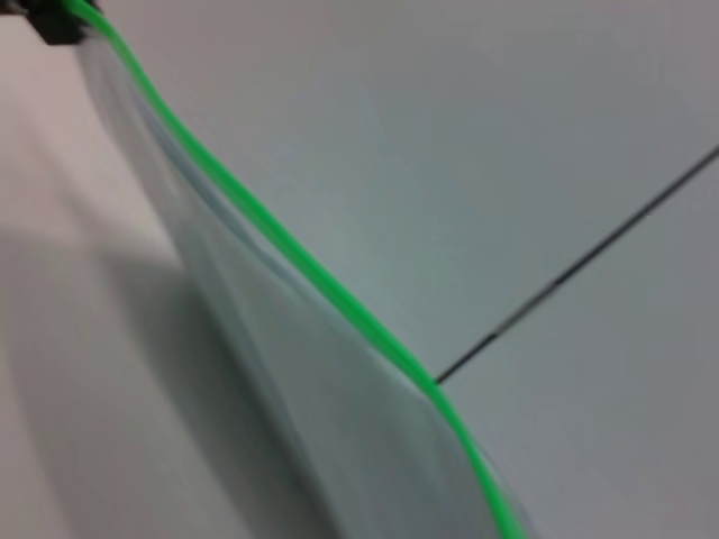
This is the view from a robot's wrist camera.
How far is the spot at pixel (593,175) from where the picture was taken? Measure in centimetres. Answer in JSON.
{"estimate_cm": 40.0}
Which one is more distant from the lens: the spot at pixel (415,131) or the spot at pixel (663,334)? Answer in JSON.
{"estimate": "spot at pixel (415,131)"}
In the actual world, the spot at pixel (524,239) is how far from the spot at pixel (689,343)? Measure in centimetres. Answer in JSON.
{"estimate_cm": 10.7}
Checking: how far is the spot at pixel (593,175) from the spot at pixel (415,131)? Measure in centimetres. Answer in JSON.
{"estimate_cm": 12.2}
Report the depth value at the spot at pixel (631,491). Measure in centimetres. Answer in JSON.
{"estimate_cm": 38.5}
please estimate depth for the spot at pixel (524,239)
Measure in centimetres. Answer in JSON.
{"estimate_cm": 41.7}
